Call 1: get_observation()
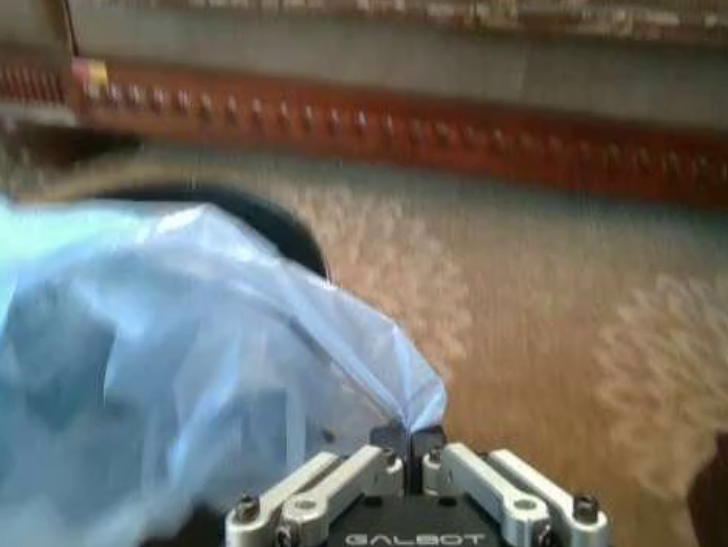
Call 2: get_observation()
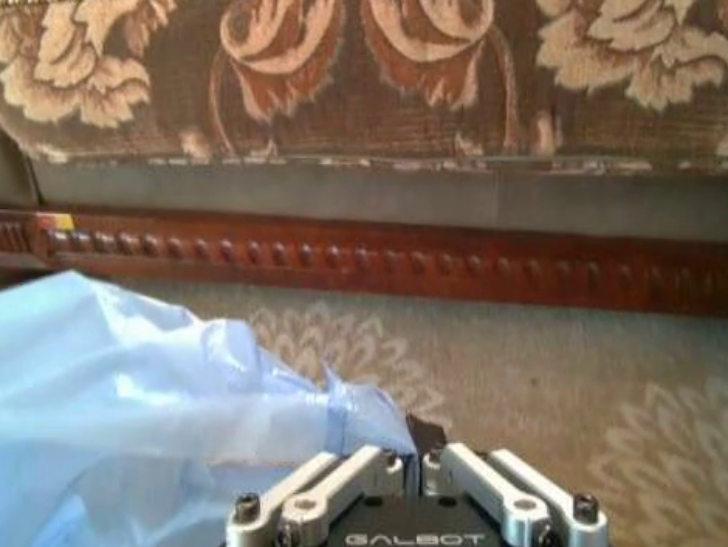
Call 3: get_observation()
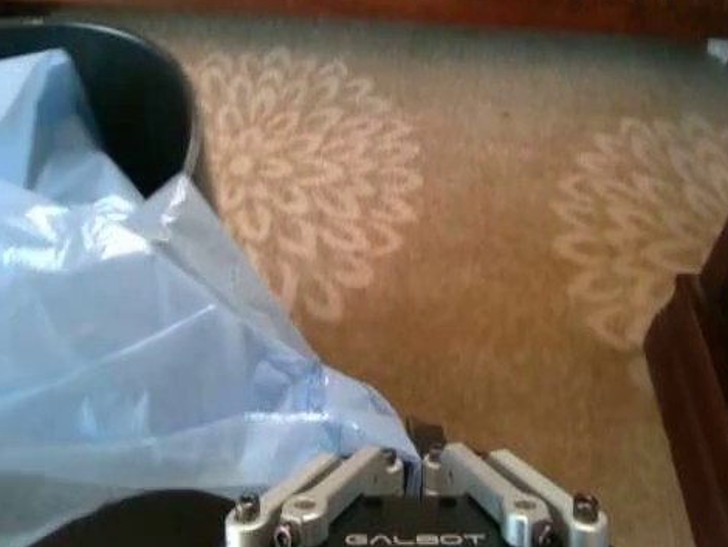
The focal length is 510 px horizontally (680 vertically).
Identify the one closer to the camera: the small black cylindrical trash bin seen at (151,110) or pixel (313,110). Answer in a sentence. In this photo, of the small black cylindrical trash bin seen at (151,110) and pixel (313,110), the one closer to the camera is the small black cylindrical trash bin seen at (151,110).
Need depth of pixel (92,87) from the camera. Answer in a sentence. The depth at pixel (92,87) is 30.2 centimeters.
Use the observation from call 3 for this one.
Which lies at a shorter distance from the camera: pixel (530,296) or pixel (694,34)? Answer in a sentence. Between pixel (530,296) and pixel (694,34), the lens is nearest to pixel (530,296).
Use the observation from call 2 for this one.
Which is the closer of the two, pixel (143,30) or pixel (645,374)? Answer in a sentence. In the depth comparison of pixel (143,30) and pixel (645,374), the closer one is pixel (143,30).
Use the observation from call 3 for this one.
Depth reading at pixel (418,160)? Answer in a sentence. The range from the camera to pixel (418,160) is 63.4 centimeters.
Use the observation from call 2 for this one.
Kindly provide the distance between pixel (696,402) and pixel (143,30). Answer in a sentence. The distance from pixel (696,402) to pixel (143,30) is 78.5 centimeters.
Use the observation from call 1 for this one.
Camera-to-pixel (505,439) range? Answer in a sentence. The camera sees pixel (505,439) at a depth of 54.2 centimeters.
